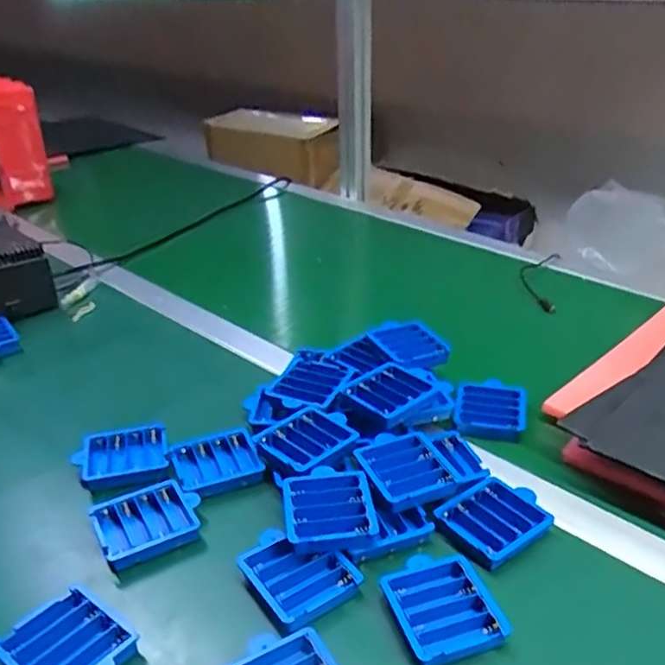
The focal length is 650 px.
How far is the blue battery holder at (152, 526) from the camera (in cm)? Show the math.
Edge pixels: (98, 542), (199, 501)
True size ≈ 8.5 cm
Size in pixels = √((199 - 98)² + (542 - 501)²) = 109 px
Distance = focal length × true size / size in pixels = 650 × 8.5 / 109 = 50.7 cm
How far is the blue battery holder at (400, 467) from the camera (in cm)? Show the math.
Edge pixels: (371, 484), (448, 462)
True size ≈ 6.6 cm
Size in pixels = √((448 - 371)² + (484 - 462)²) = 80 px
Distance = focal length × true size / size in pixels = 650 × 6.6 / 80 = 53.6 cm
